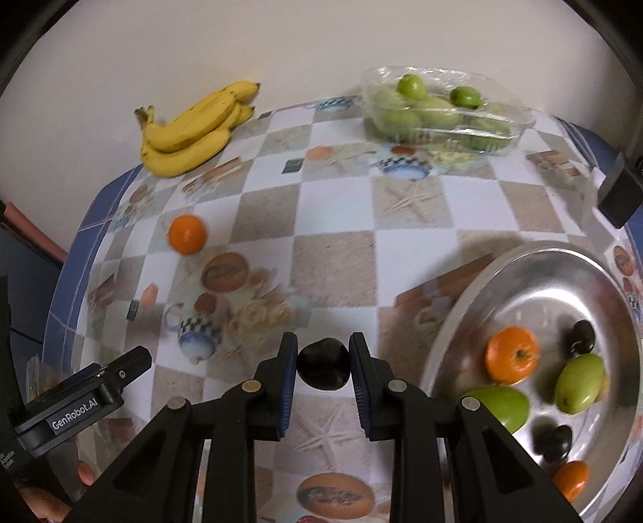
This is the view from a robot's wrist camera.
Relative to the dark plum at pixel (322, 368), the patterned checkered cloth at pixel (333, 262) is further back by 3 in.
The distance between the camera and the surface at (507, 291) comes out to 5 in.
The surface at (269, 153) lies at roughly 11 in from the camera.
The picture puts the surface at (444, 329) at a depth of 5 in.
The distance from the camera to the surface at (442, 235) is 7 in.
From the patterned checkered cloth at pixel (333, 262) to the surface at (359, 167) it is 4 in.
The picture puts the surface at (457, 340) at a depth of 5 in.
